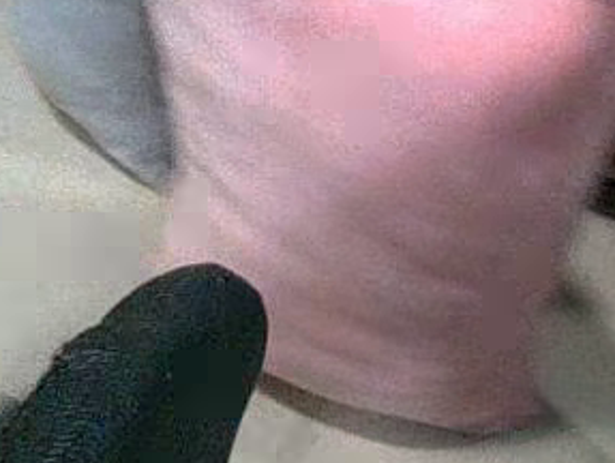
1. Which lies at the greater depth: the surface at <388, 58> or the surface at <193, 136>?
surface at <193, 136>
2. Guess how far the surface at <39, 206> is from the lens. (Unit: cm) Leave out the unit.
69.6
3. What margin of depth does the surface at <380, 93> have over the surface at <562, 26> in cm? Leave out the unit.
5.5
